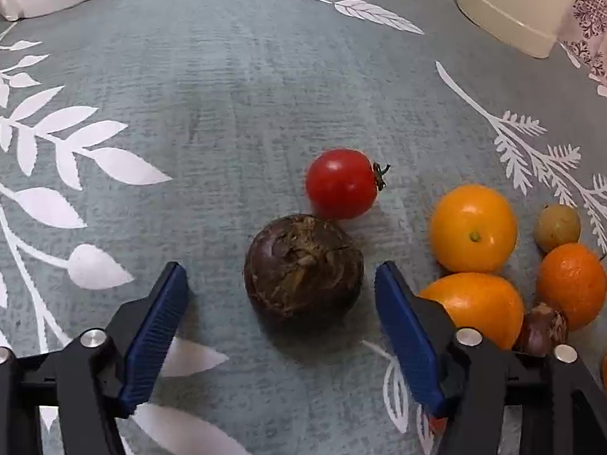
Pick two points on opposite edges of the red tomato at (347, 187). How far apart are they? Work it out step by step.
Physical span ≈ 3.0 cm
Opposite edges: (308, 168), (375, 201)
Span in the image = sqrt((375 - 308)^2 + (201 - 168)^2) = 75 px
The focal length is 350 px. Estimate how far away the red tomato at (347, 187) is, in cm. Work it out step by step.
Depth = focal length * physical span / span in the image = 350 * 3.0 / 75 = 14.0 cm
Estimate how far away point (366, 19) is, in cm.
25.5
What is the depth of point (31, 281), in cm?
11.5
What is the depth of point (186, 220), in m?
0.14
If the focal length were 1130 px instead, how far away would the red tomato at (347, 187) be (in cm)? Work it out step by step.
Depth = focal length * physical span / span in the image = 1130 * 3.0 / 75 = 45.2 cm
